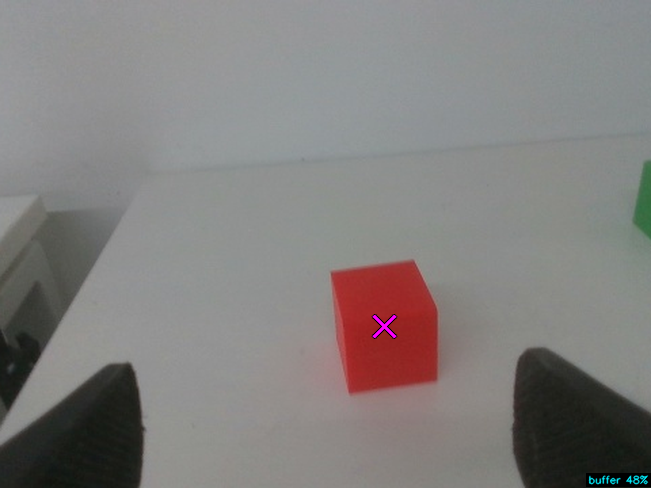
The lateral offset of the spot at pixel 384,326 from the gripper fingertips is 33 millimetres right.
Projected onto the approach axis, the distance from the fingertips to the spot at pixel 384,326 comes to 185 millimetres.
